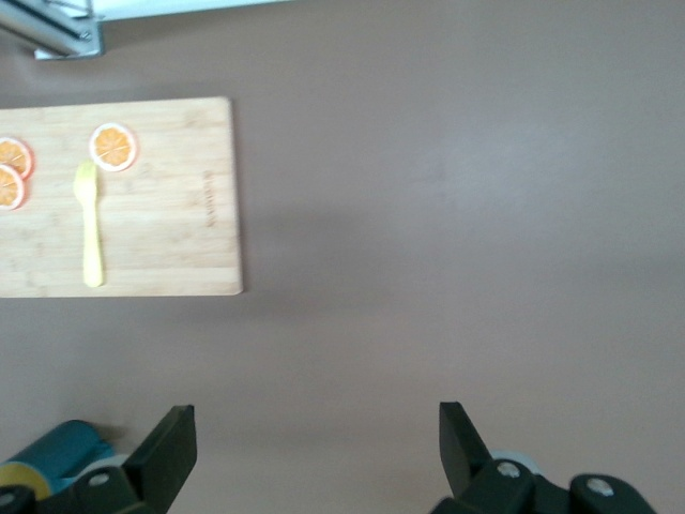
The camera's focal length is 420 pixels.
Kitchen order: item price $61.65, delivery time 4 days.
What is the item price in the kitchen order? The item price is $61.65.
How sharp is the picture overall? Slightly soft and hazy
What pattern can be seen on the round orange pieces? Citrus segments with a pale rim
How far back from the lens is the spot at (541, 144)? roughly 47.9 cm
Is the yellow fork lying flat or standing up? The yellow fork is lying flat.
